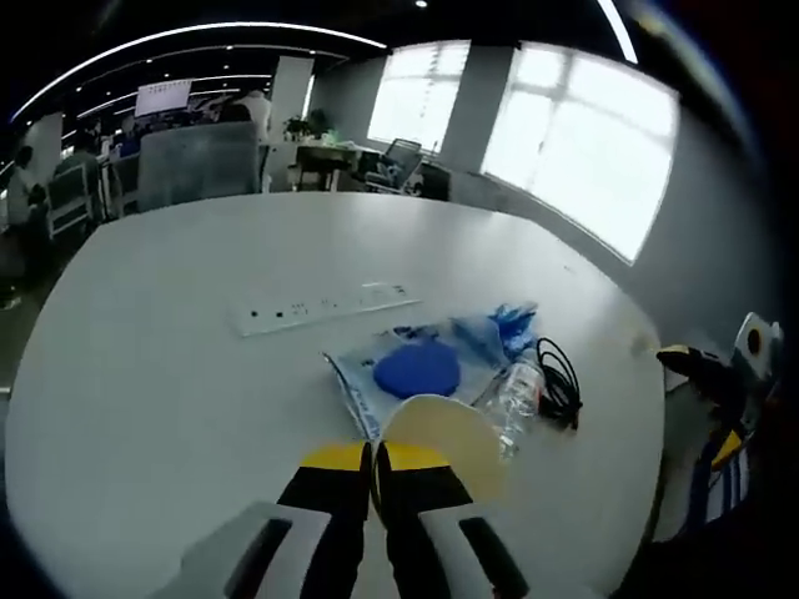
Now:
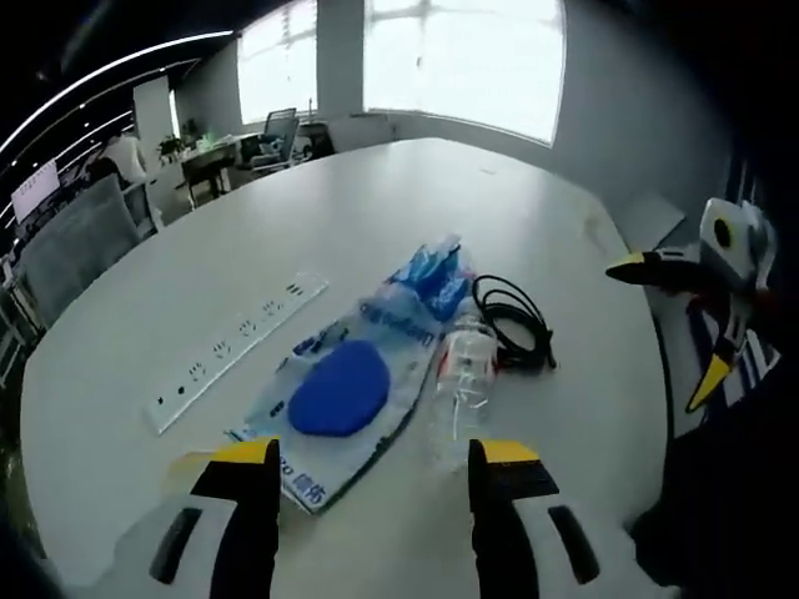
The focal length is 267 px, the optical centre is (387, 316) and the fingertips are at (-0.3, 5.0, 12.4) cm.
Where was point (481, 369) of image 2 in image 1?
[531, 393]
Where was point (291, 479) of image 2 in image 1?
[364, 414]
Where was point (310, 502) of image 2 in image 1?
[371, 436]
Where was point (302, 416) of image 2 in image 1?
[385, 376]
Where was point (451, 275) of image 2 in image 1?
[521, 332]
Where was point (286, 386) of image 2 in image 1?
[378, 350]
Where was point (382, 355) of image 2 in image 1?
[459, 360]
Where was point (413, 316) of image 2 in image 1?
[489, 344]
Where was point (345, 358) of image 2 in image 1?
[430, 351]
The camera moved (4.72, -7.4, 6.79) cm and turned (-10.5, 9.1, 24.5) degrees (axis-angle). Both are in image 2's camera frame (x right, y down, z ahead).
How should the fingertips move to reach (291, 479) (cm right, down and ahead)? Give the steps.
Match in image 1: (364, 414)
Lens distortion: too large to triangulate
Estimated depth ≈ 17.8 cm
Right of the camera ≈ -7.8 cm
Down from the camera ≈ 13.3 cm
Offset = (right, down, depth) - fingertips = (-7.8, 13.3, 17.8) - (-0.3, 5.0, 12.4) = (-7.5, 8.3, 5.4) cm
Between the fingers? no
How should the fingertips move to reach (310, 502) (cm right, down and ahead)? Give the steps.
Match in image 1: (371, 436)
Lens distortion: too large to triangulate
Estimated depth ≈ 16.9 cm
Right of the camera ≈ -6.2 cm
Down from the camera ≈ 14.9 cm
Offset = (right, down, depth) - fingertips = (-6.2, 14.9, 16.9) - (-0.3, 5.0, 12.4) = (-5.9, 9.9, 4.5) cm
Between the fingers? no
